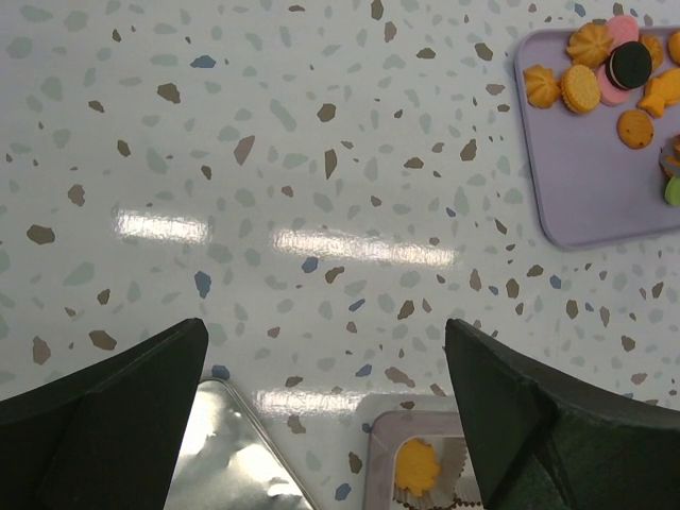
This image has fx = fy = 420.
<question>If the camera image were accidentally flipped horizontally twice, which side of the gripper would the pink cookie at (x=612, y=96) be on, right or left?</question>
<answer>right</answer>
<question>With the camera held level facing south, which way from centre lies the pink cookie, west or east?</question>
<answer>west</answer>
